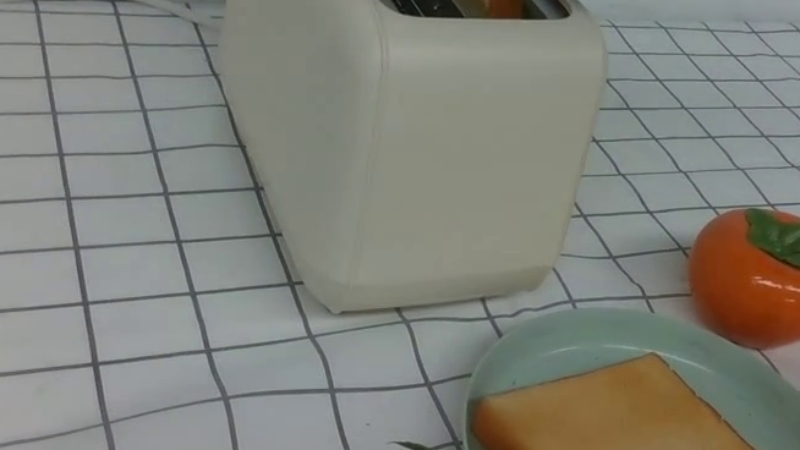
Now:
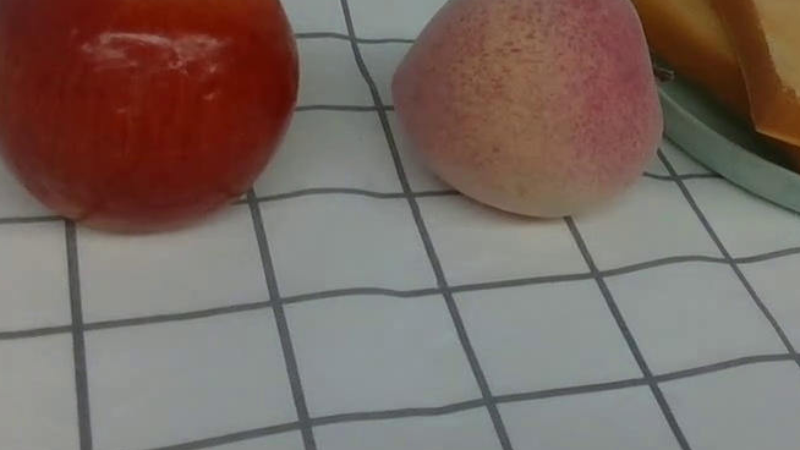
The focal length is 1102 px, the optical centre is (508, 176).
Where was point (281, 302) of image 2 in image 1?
out of view
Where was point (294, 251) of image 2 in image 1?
out of view
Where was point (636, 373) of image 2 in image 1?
out of view
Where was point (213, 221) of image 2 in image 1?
out of view
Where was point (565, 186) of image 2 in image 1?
out of view
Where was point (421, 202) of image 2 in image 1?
out of view
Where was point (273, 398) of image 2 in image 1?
out of view
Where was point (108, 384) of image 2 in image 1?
out of view
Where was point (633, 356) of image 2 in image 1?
out of view
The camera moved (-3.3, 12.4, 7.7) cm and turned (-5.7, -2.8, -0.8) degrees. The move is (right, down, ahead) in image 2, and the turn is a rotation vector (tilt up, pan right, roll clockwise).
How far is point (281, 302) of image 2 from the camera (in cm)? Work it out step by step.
Same point in image 1: out of view, so can't triangulate
Estimated depth ≈ 28.8 cm
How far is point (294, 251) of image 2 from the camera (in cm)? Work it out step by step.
Same point in image 1: out of view, so can't triangulate
Estimated depth ≈ 30.3 cm
